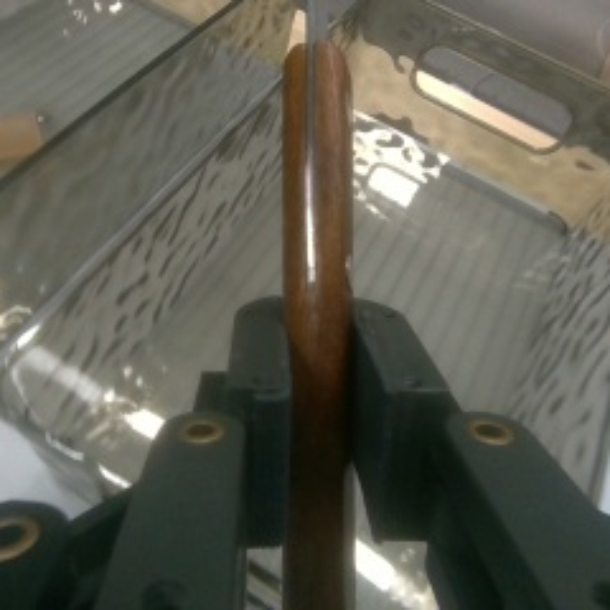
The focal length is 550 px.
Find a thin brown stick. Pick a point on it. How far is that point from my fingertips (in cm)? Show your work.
Where the fingertips would meet: pixel (309, 337), depth ~ 11.2 cm
Thin brown stick: pixel (316, 184), depth ~ 9.9 cm
Ahead = object depth - fingertip depth = 9.9 - 11.2 = -1.3 cm
Right of the fingertips ~ 0.0 cm
Down from the fingertips ~ -2.8 cm
Total distance = sqrt(ahead**2 + right**2 + down**2) = sqrt((-1.3)**2 + 0.0**2 + (-2.8)**2) = 3.1 cm
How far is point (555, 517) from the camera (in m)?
0.055
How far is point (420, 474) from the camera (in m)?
0.075
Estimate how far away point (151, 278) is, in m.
0.200
